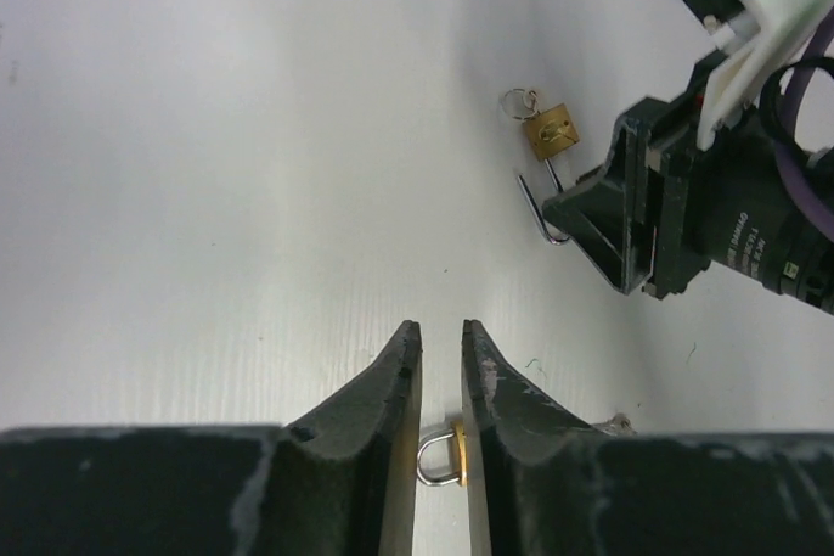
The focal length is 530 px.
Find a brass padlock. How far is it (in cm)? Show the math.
Position in the image: (548, 129)
Opposite edges: (542, 112), (560, 151)
Size in pixels = √((560 - 542)² + (151 - 112)²) = 43 px
True size ≈ 2.6 cm
Depth = focal length × true size / size in pixels = 530 × 2.6 / 43 = 32.0 cm
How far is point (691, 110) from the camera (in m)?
0.210
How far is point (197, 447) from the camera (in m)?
0.033
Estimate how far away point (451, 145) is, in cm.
30.8
